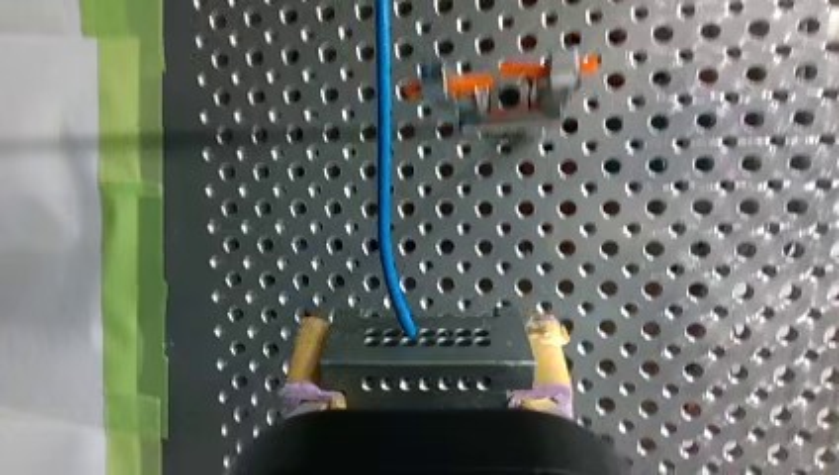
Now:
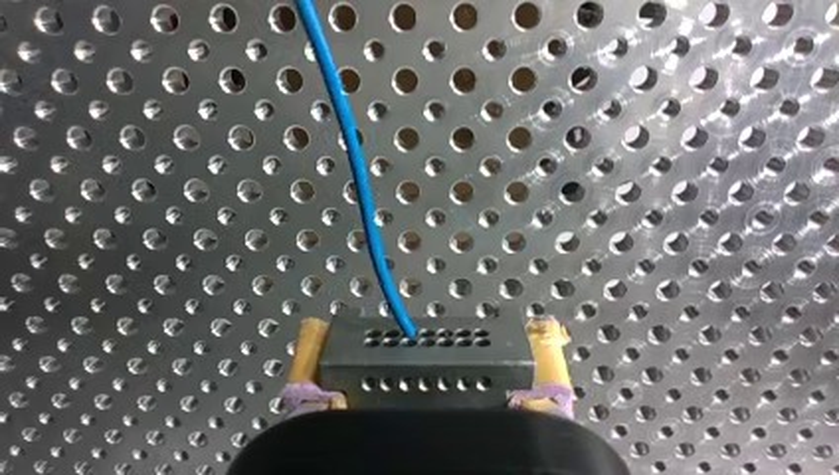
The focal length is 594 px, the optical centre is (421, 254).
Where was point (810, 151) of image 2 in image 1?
out of view
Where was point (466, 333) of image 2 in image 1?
on the gripper
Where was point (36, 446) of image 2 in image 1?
out of view
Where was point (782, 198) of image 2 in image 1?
out of view
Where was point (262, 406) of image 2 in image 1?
out of view
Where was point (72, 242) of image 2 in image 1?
out of view
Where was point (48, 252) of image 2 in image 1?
out of view
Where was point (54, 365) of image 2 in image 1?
out of view
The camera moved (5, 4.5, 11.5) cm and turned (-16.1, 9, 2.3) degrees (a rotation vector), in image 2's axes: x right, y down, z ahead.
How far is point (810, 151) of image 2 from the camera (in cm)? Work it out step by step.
Same point in image 1: out of view, so can't triangulate
Depth ≈ 20.9 cm
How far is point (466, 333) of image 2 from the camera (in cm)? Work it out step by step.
Same point in image 1: it moves with the camera, so can't triangulate
Depth ≈ 13.2 cm
